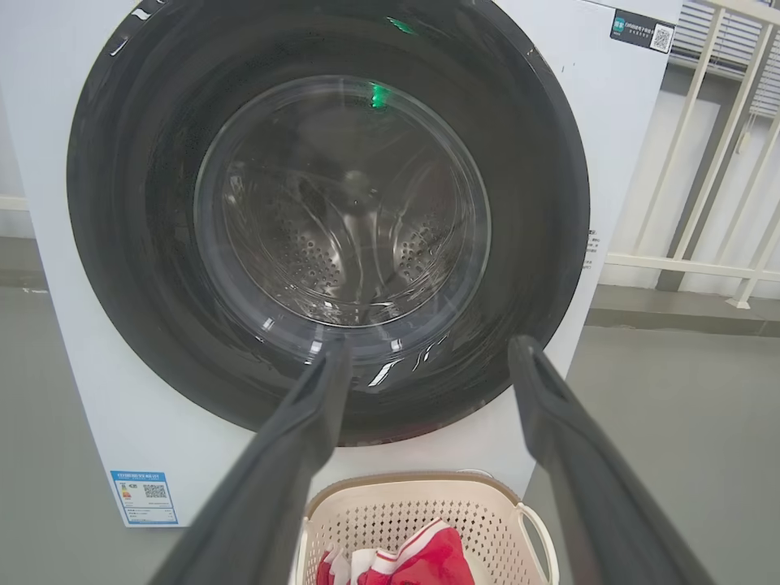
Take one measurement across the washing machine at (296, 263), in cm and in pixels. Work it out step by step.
Physical span ~ 59.3 cm
Opposite edges: (43, 263), (601, 263)
Span in the image = 601 - 43 = 558 px
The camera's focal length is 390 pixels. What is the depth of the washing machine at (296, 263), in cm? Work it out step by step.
Depth = focal length * physical span / span in the image = 390 * 59.3 / 558 = 41.4 cm
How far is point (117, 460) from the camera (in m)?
0.50
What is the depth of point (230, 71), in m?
0.34
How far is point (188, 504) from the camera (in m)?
0.55
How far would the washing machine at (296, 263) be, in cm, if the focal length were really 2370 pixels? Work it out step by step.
Depth = focal length * physical span / span in the image = 2370 * 59.3 / 558 = 251.9 cm
